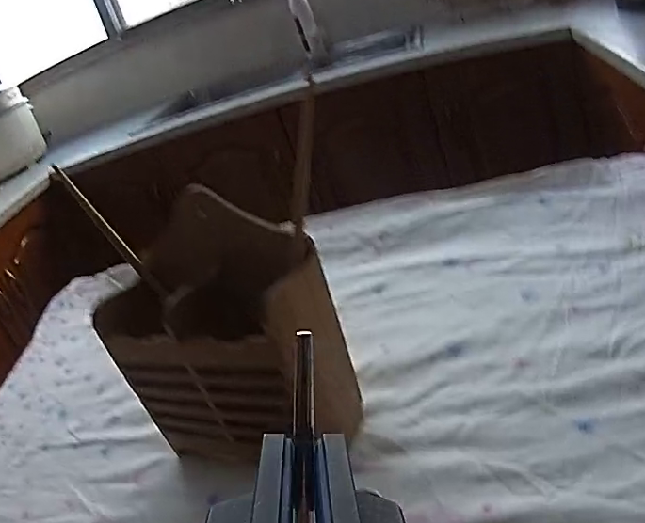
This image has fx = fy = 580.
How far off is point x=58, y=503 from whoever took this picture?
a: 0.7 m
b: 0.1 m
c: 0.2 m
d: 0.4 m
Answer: d
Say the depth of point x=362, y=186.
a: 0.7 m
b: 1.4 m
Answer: b
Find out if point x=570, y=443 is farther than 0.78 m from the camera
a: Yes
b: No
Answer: b
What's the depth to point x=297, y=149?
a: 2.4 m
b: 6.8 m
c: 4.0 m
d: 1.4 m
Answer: d
